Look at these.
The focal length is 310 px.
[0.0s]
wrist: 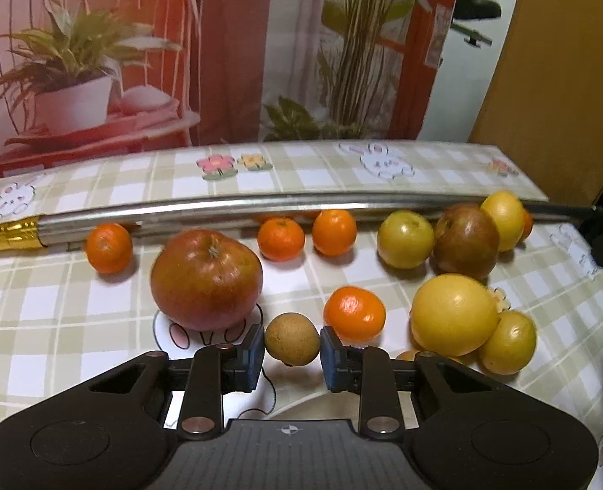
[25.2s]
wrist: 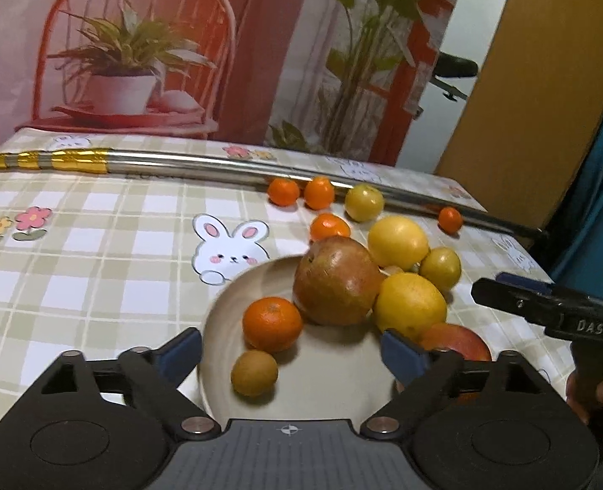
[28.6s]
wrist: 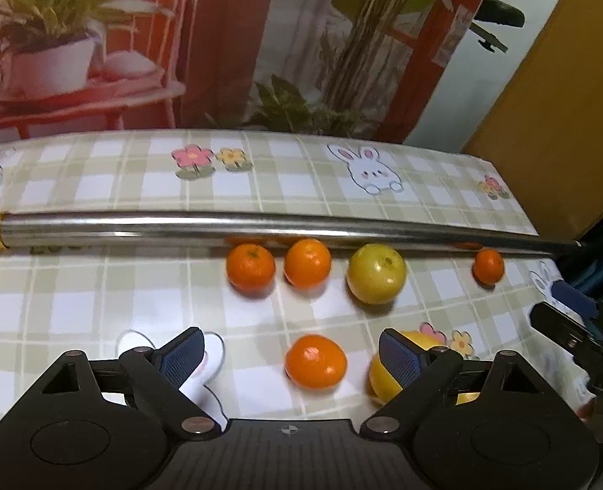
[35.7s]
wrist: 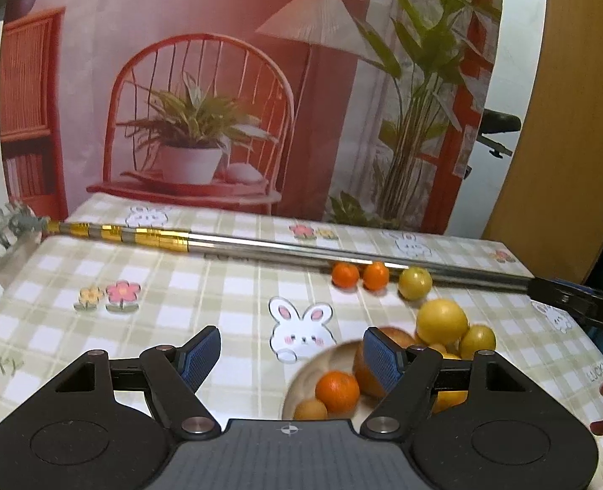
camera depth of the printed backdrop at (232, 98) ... 56.1 cm
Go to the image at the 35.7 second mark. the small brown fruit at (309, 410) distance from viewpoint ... 20.6 cm
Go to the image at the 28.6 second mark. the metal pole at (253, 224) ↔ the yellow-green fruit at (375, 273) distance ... 9.2 cm
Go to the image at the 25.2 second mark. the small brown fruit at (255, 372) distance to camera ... 15.1 cm
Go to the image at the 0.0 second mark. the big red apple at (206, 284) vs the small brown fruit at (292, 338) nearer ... The small brown fruit
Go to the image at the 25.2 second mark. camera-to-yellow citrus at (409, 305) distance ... 19.5 cm
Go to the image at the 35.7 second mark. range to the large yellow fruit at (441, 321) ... 29.8 cm
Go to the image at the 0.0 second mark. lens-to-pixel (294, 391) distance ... 16.2 cm
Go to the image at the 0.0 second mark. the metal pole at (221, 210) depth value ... 22.6 cm
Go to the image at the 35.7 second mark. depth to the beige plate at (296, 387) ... 23.1 cm
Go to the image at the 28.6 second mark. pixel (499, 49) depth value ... 56.7 cm
